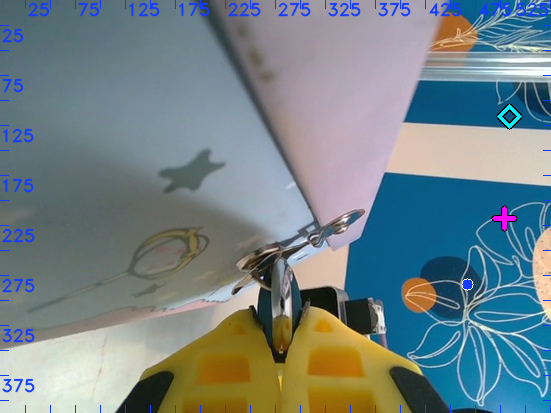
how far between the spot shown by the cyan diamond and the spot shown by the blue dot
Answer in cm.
34.2 cm.

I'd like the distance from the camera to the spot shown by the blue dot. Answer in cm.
60.9 cm.

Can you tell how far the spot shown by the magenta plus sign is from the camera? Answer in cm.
62.2 cm.

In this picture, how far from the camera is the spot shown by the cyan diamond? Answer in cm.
66.2 cm.

